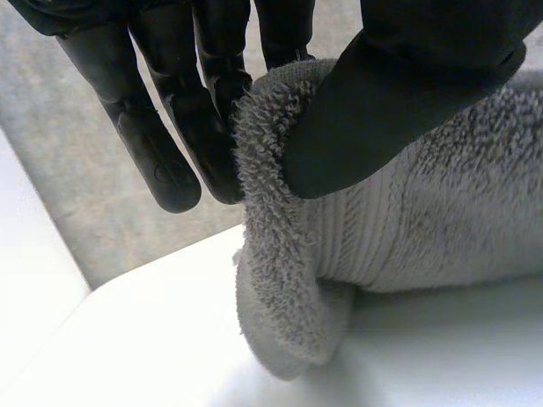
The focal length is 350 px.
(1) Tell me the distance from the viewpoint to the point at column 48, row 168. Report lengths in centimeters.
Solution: 58.4 centimeters
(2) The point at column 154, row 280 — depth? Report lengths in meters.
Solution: 0.533 meters
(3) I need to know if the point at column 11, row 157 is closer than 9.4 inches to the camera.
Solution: no
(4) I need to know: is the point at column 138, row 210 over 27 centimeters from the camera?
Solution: yes
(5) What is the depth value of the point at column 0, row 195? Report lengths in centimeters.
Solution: 48.7 centimeters
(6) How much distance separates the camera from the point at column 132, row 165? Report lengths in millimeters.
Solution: 603 millimeters
